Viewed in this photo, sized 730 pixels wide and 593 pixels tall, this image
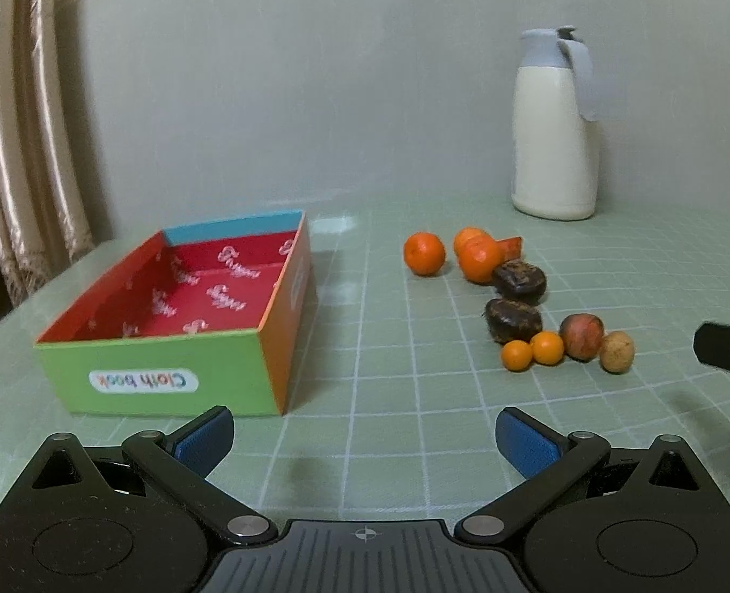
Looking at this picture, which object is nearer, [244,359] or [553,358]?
[244,359]

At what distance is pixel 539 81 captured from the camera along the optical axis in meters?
0.427

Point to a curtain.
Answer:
[29,158]

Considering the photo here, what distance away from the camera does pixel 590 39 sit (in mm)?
480

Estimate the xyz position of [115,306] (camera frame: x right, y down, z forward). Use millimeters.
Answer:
(-215, 7, 299)

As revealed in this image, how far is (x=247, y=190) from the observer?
0.640m

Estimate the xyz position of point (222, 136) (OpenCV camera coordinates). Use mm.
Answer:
(-236, -267, 602)

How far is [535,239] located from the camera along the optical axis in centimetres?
43.4

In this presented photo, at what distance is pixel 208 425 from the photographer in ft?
0.366

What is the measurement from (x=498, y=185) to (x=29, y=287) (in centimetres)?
85.2

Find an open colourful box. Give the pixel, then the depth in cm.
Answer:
(168, 372), 19.7 cm

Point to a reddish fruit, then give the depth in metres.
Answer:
[581, 336], 0.223 metres

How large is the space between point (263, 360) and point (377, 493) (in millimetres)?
86

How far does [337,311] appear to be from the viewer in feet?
1.064

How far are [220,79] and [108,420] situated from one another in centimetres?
56.2

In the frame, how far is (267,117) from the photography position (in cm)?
58.6

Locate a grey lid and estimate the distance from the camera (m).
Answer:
(543,50), 0.407 m

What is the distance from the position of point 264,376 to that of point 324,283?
0.181 metres

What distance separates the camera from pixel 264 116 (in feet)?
1.920

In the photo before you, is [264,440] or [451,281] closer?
[264,440]

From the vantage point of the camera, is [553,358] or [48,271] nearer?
[553,358]
